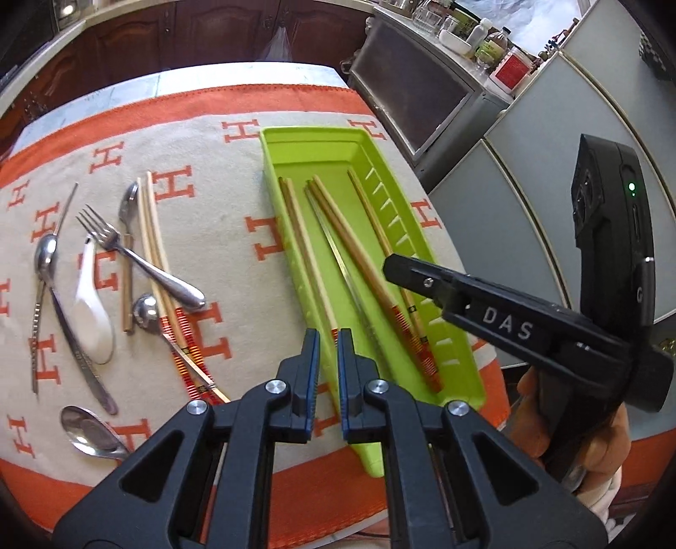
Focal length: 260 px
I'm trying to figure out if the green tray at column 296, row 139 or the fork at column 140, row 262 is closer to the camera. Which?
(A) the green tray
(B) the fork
B
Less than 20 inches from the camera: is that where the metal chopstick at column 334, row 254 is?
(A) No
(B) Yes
B
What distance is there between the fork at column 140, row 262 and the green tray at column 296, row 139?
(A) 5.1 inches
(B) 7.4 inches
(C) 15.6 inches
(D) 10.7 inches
B
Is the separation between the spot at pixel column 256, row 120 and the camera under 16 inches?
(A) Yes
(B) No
A
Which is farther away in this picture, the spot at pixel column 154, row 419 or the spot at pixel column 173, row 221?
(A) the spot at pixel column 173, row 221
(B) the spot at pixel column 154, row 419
A
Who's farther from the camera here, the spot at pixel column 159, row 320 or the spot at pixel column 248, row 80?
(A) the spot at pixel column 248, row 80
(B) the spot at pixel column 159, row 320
A
